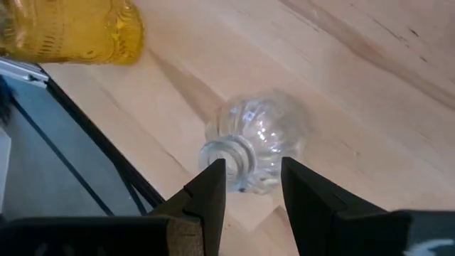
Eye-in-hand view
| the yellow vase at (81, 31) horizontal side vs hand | Left |
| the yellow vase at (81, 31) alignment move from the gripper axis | Left 127 mm and up 64 mm |
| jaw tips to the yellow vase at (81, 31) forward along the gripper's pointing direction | 95 mm |
